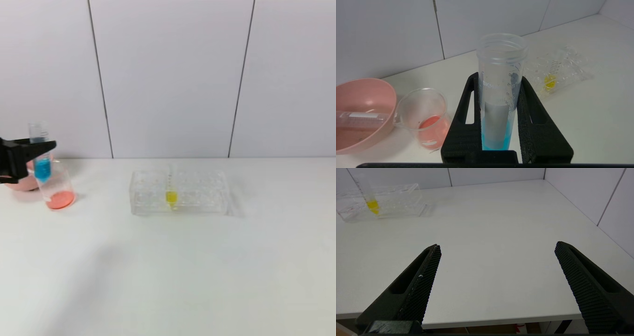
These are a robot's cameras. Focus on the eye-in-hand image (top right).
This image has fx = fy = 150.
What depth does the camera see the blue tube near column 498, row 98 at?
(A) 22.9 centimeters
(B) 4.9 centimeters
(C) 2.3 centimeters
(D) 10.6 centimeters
(D)
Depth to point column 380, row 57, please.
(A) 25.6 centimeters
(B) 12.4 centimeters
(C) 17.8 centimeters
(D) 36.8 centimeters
(D)
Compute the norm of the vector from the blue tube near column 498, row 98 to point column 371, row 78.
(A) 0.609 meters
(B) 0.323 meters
(B)
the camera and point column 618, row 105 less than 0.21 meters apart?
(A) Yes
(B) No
(B)
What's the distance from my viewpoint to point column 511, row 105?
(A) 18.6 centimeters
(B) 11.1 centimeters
(B)
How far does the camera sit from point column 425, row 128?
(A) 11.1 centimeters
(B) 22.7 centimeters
(B)
